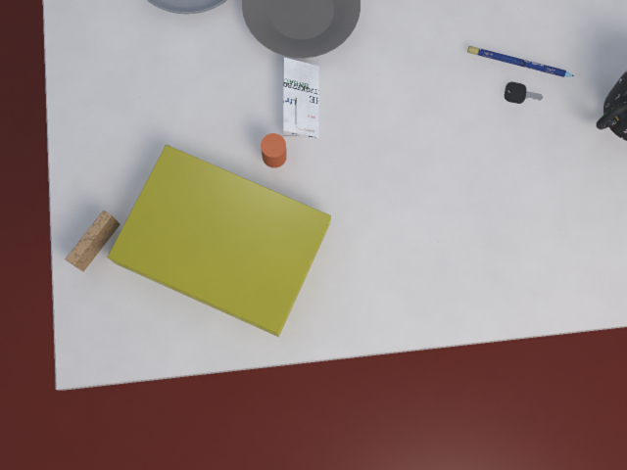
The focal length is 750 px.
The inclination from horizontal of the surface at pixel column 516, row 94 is 0°.
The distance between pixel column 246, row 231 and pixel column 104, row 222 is 6.5 inches.
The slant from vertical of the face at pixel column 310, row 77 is 62°.
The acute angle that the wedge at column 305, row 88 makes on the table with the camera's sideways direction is 90°.
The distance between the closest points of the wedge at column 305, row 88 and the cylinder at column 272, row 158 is 0.5 inches.
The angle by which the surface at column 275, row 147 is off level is 0°.
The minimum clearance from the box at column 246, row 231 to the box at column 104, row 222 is 0.6 inches.
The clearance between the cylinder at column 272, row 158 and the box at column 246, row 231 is 1.4 inches.
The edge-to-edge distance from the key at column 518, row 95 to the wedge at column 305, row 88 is 9.3 inches.
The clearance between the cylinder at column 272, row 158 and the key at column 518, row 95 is 11.4 inches.
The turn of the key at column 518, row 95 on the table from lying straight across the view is 12°.
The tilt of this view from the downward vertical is 13°.
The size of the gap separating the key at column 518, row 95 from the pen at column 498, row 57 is 0.9 inches.
